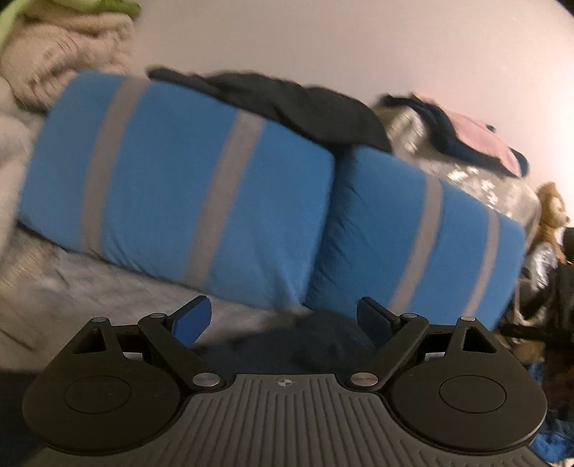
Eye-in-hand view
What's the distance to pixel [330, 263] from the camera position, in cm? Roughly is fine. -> About 46 centimetres
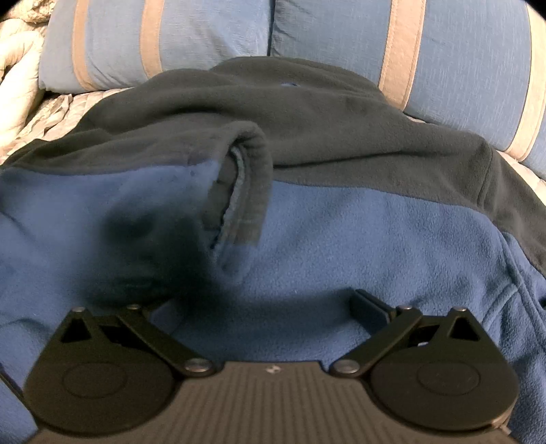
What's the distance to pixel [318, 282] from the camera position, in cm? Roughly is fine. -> About 14 centimetres
